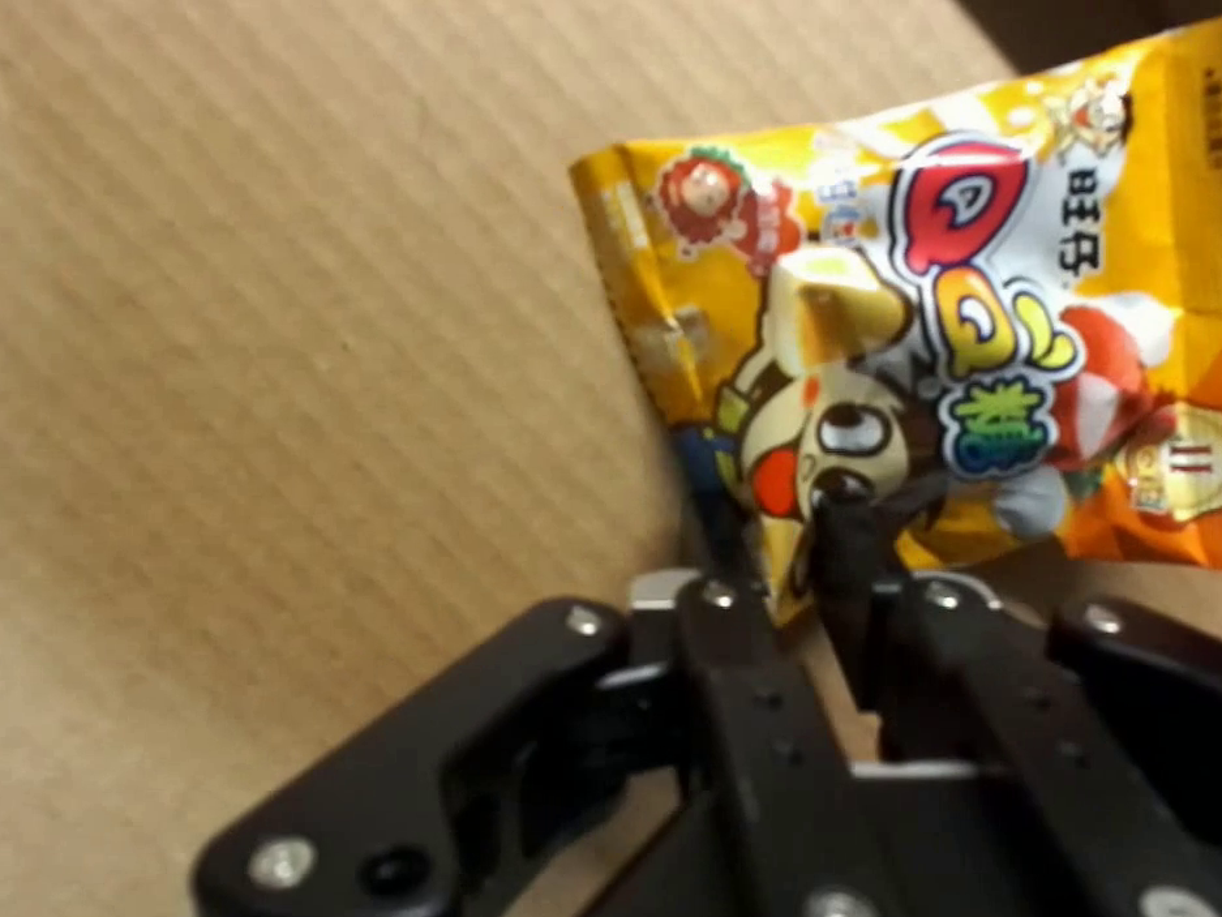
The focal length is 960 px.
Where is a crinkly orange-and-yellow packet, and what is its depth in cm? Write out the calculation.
Location: (944, 288)
Opposite edges: (915, 104), (1009, 549)
Apparent size = sqrt((1009 - 915)^2 + (549 - 104)^2) = 455 px
True size ≈ 7.4 cm
Distance from the camera = focal length * true size / apparent size = 960 * 7.4 / 455 = 15.6 cm
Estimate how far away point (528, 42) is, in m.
0.17
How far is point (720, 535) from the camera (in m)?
0.15
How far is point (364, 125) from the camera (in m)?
0.17
